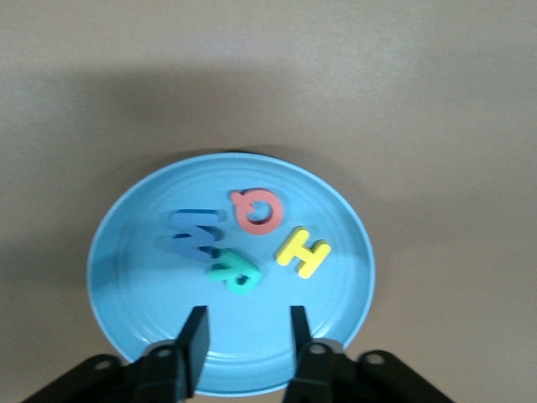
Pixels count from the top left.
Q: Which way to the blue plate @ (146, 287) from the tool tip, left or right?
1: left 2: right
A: 1
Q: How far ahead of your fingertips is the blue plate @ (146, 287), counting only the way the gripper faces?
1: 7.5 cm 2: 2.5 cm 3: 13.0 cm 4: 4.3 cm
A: 1
